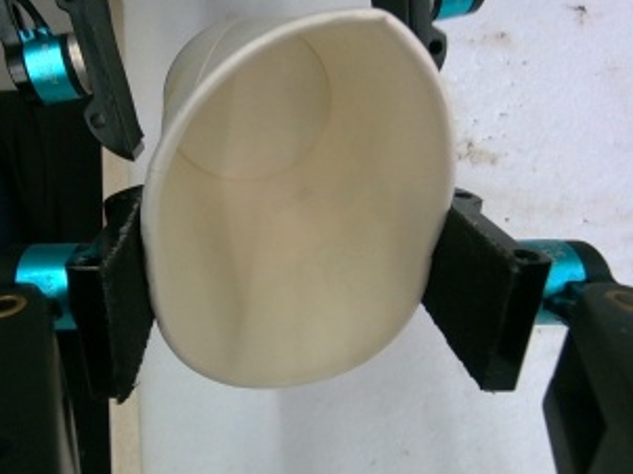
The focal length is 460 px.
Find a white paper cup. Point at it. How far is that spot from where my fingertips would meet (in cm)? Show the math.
Where the fingertips would meet: at (287, 267), depth ≈ 11.2 cm
White paper cup: at (298, 191), depth ≈ 13.8 cm
Forward = object depth − fingertip depth = 13.8 − 11.2 = 2.6 cm
Right of the fingertips ≈ 0.6 cm
Down from the fingertips ≈ -2.1 cm
Straight-line distance = √(forward² + right² + down²) = √(2.6² + 0.6² + (-2.1)²) = 3.4 cm
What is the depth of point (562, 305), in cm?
7.4
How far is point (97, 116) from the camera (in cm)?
11.6
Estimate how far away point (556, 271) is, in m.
0.075
